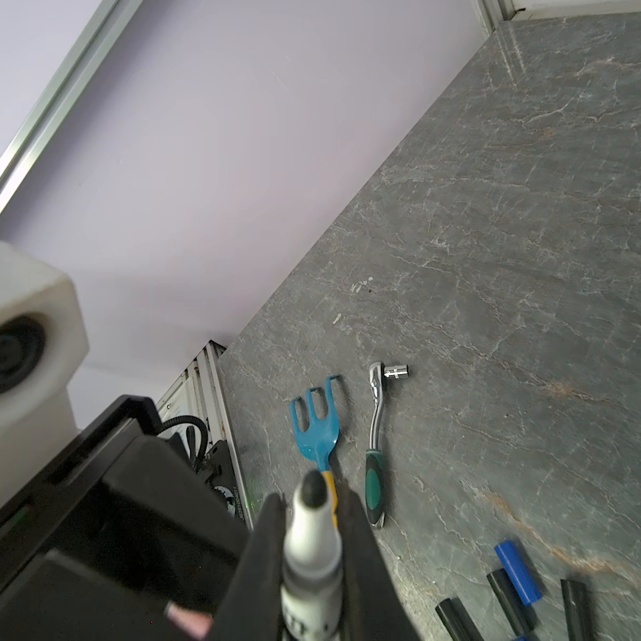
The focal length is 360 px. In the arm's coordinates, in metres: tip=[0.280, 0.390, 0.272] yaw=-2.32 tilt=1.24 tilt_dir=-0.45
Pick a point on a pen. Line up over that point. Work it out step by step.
Pen: pixel (313, 546)
Where the gripper would land: (545, 571)
Error right in the image ≈ 0.021 m (as if seen from straight overhead; perspective puts the point's pixel left of the landing spot)
Error up in the image ≈ -0.011 m (as if seen from straight overhead; perspective puts the point's pixel above the landing spot)
Image right, in the arm's axes = (cos(yaw), sin(yaw)) = (cos(-2.32), sin(-2.32)) = (-0.681, -0.732)
Image up, in the arm's axes = (-sin(yaw), cos(yaw)) = (0.732, -0.681)
Move = error right · image right + error up · image up = 0.021 · (-0.681, -0.732) + (-0.011) · (0.732, -0.681) = (-0.022, -0.008) m
New position = tip + move = (0.280, 0.390) + (-0.022, -0.008) = (0.258, 0.382) m
Distance to move = √((-0.022)² + (-0.008)²) = 0.023 m
Lined up before the move (within 0.02 m)? 0.023 ≥ 0.02, so no
